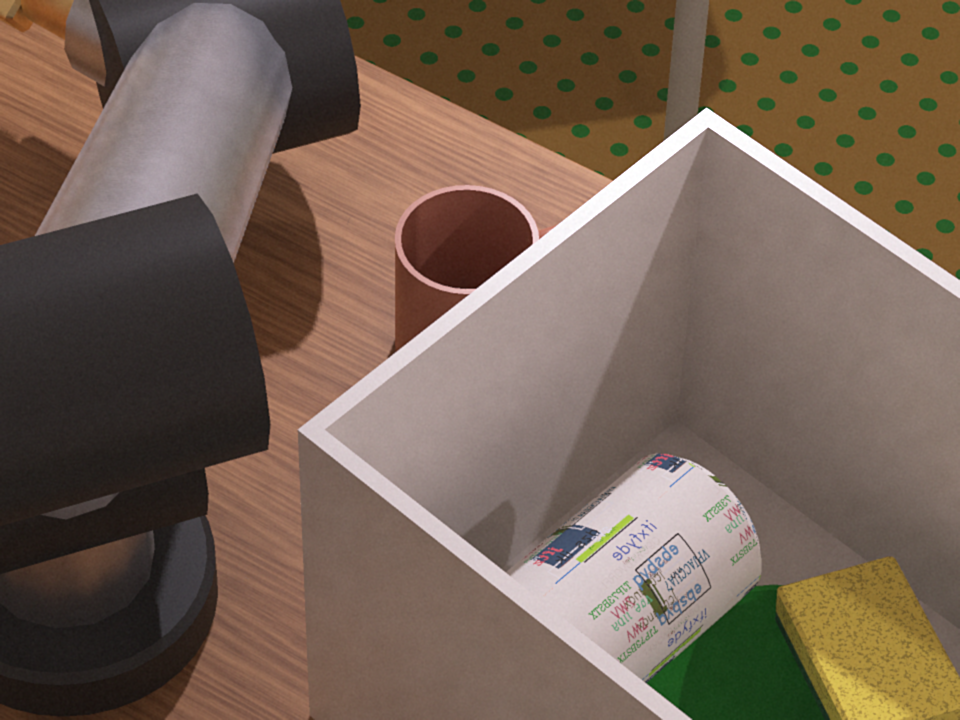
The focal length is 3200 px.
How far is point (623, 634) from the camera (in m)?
1.40
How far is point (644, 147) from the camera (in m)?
2.90
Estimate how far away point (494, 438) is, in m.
1.47
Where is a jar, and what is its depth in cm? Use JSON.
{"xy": [648, 562], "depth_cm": 141.1}
